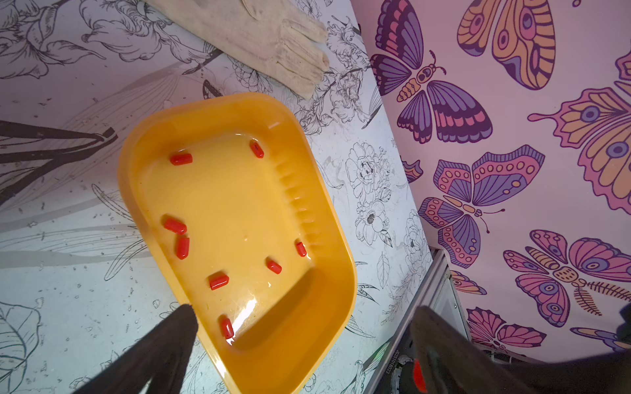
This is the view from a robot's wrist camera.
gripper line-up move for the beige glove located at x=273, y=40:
1.7 in left; 5.0 in up
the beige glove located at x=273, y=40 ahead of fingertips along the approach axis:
11.6 in
